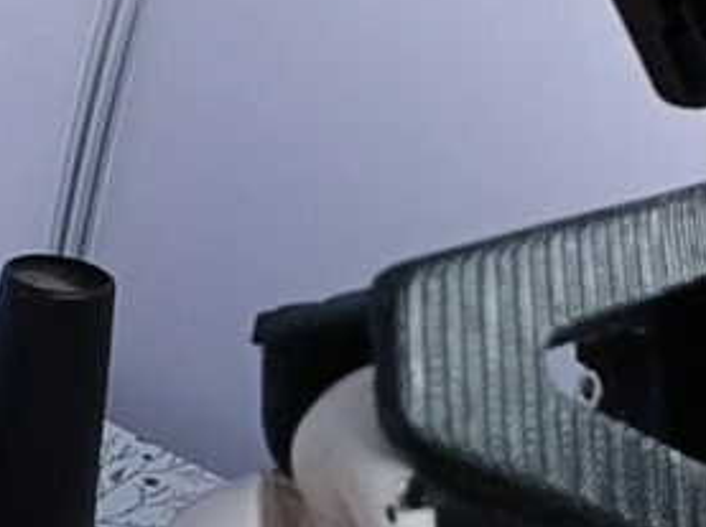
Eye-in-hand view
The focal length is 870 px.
Prompt: What's the distance from my viewpoint to point (103, 210)?
Response: 33.2 in

Prompt: Tell me the distance between the camera and point (684, 143).
Response: 24.1 in

Prompt: Please determine how far apart point (508, 164) and point (182, 332) are.
Response: 13.7 in

Prompt: camera to point (177, 202) distance pls
Response: 31.7 in

Prompt: Estimate depth: point (182, 332).
Response: 32.1 in

Prompt: I need the actual distance from point (544, 161) to point (648, 416), not the on-screen one.
Response: 22.3 in

Prompt: Point (648, 416) and point (544, 161): which one is nearer to the camera?
Response: point (648, 416)

